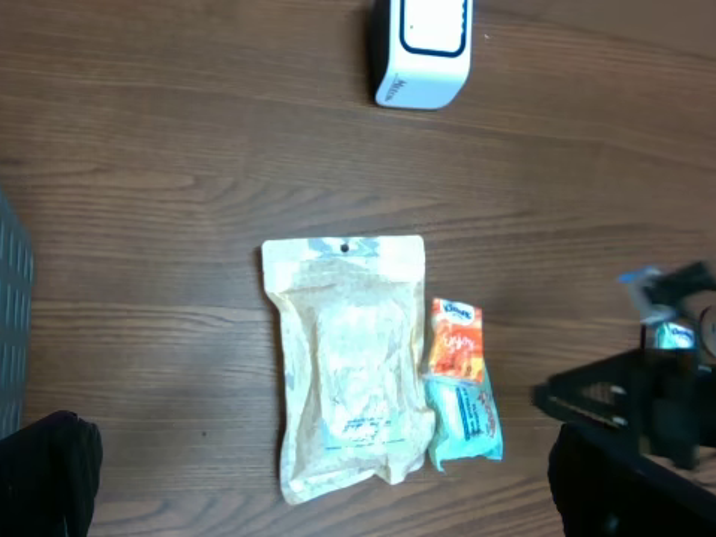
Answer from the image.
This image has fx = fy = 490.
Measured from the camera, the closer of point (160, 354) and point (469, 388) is point (160, 354).
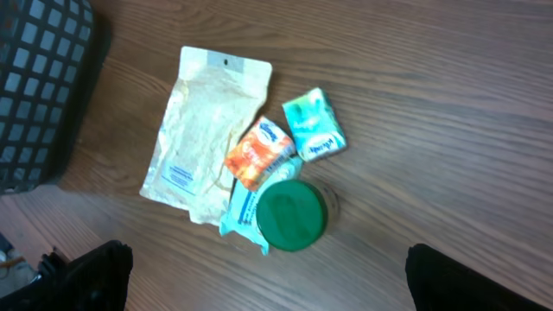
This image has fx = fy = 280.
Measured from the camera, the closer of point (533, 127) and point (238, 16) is point (533, 127).
